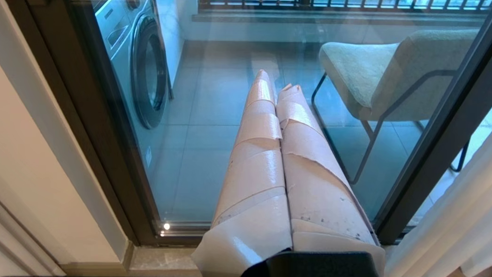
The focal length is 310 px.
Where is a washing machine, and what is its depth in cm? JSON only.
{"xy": [126, 14], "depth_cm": 58.3}
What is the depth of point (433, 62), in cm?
65.9
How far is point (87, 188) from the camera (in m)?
0.802
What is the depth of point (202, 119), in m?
0.775
